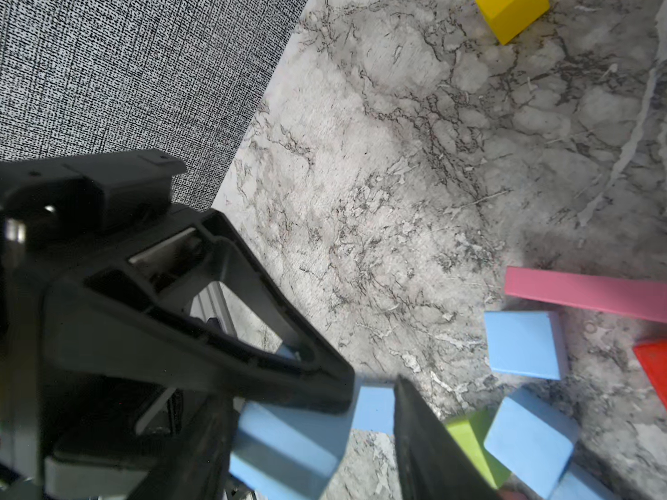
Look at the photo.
- Splitting the photo into two halves along a vertical line through the gripper, is the green cube at (469, 428) found in the left or right part?
- Right.
- To set a cup at the far left of the pair in the image, next to which object should it go, the blue block at (533, 435) or the pink brick at (642, 299)?
- The blue block.
- If detections are sorted by top-left-origin y in ascending order, which comes first, the blue block at (533, 435) or the yellow cube at (512, 0)?
- The yellow cube.
- If the yellow cube at (512, 0) were stacked directly on top of the pink brick at (642, 299), which way would the yellow cube at (512, 0) have to shift sideways in the image: right or left?
- Right.
- In a y-up frame laid over the photo, is the y component of the offset vector from the pink brick at (642, 299) toward the blue block at (533, 435) negative or positive?
- Negative.
